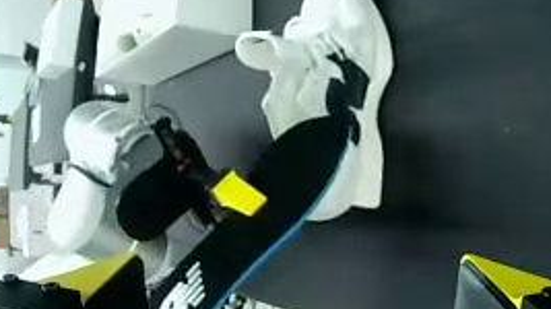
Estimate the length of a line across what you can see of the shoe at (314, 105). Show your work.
Real size ≈ 14.6 cm
Edge pixels: (270, 125), (391, 73)
Apparent size = √((391 − 270)² + (125 − 73)²) = 132 px
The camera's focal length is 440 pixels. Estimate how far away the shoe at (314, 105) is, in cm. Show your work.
Depth = focal length × real size / apparent size = 440 × 14.6 / 132 = 48.7 cm
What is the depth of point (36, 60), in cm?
277.7
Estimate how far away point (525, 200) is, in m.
0.360
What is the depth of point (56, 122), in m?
1.761
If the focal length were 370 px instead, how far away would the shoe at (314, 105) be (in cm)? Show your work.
Depth = focal length × real size / apparent size = 370 × 14.6 / 132 = 40.9 cm
